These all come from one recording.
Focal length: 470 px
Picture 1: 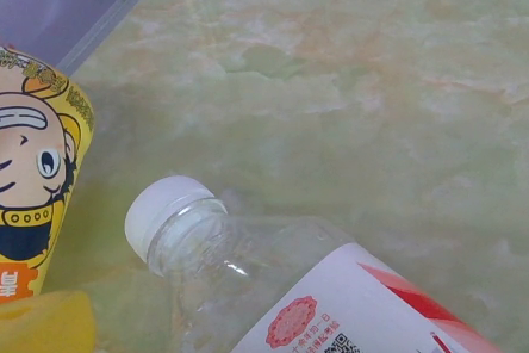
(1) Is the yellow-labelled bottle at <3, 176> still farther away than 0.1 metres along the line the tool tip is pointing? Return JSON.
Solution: {"value": false}
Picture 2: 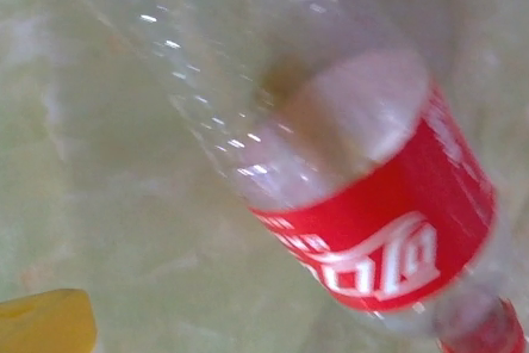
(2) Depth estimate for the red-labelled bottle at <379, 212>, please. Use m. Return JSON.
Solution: {"value_m": 0.11}
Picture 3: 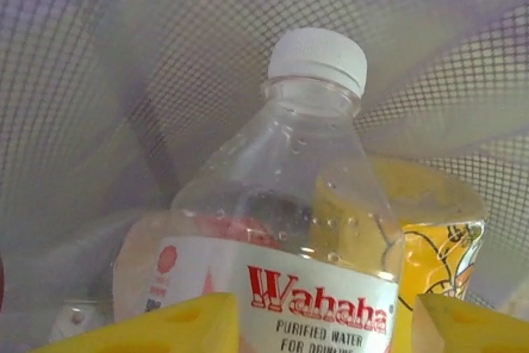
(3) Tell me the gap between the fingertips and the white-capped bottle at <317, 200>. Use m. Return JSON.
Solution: {"value_m": 0.03}
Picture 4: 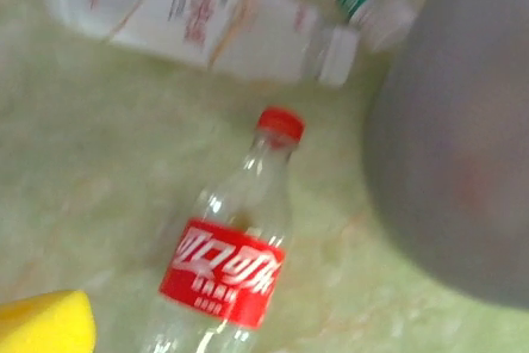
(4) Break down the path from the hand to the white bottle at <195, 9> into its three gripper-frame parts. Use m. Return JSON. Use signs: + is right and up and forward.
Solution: {"right_m": -0.08, "up_m": 0.00, "forward_m": 0.22}
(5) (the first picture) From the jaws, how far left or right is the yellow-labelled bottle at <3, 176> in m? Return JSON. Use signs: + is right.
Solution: {"right_m": -0.10}
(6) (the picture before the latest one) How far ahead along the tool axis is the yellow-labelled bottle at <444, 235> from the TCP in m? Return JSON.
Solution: {"value_m": 0.06}
